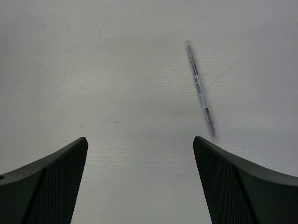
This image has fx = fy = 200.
- How far are the fingers' ends from the thin dark pen at [200, 89] (mm)? Tell me briefly.
- Approximately 169mm.
